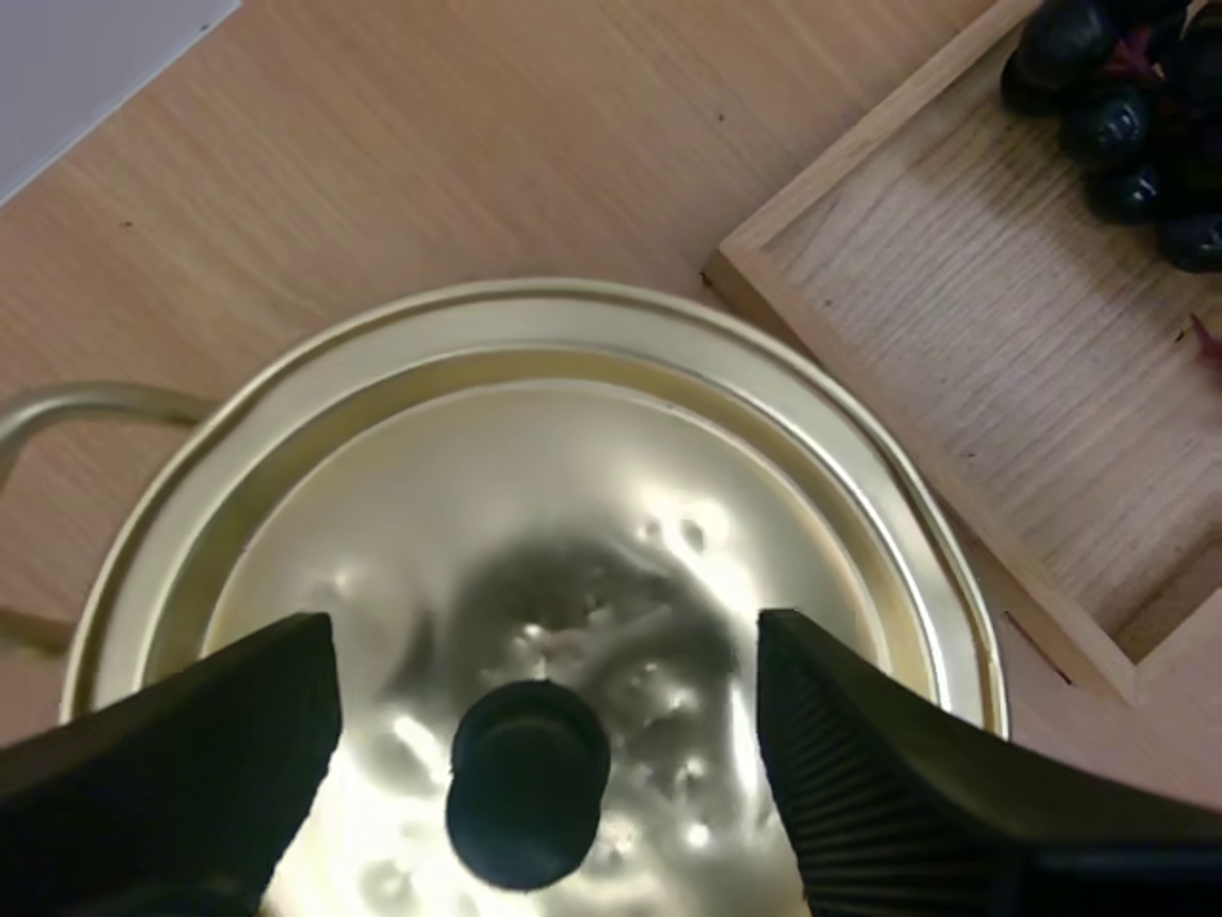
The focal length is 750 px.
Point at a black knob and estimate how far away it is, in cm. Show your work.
Position in the image: (529, 788)
Edges: (452, 778), (604, 792)
Apparent size = √((604 − 452)² + (792 − 778)²) = 153 px
Actual size ≈ 2.4 cm
Depth = focal length × actual size ÷ apparent size = 750 × 2.4 ÷ 153 = 11.8 cm
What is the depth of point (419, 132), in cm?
21.3
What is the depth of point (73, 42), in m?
0.206
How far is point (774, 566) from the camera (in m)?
0.139
